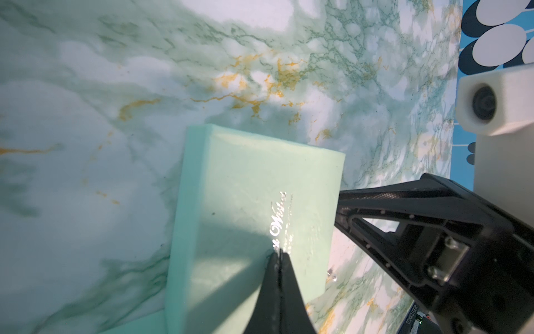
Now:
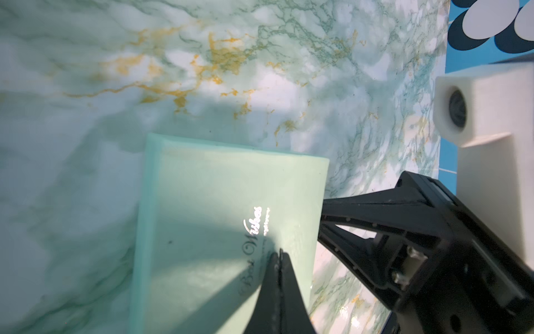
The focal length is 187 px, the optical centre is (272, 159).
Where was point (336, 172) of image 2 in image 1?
[360, 178]
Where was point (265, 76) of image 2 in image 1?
[312, 92]
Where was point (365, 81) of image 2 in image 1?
[386, 100]
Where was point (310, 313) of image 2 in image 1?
[330, 308]
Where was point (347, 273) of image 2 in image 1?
[364, 274]
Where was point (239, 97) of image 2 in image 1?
[293, 108]
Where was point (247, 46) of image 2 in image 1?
[301, 68]
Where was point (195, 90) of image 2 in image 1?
[265, 101]
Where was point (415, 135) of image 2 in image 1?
[427, 152]
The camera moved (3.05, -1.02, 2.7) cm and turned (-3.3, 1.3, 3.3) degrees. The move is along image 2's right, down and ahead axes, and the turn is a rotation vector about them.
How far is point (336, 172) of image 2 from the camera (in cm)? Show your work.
In image 1: (360, 178)
Lens distortion: small
With the camera's turn undone = (360, 178) rotated by (3.3, -1.3, -3.3) degrees = (355, 162)
Disparity in x = 355 − 336 = 19 px
Pixels from centre = 355 − 272 = 83 px
Depth = (focal length × move right − pixels from centre × move ahead) / disparity = (187 × 3.05 − 83 × 2.7) / 19 = (570.35 − 224.1) / 19 = 346.25 / 19 = 18.2 cm
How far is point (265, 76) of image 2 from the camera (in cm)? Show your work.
In image 1: (312, 92)
Lens distortion: small
With the camera's turn undone = (312, 92) rotated by (3.3, -1.3, -3.3) degrees = (304, 78)
Disparity in x = 304 − 265 = 39 px
Pixels from centre = 304 − 272 = 32 px
Depth = (focal length × move right − pixels from centre × move ahead) / disparity = (187 × 3.05 − 32 × 2.7) / 39 = (570.35 − 86.4) / 39 = 483.95 / 39 = 12.4 cm
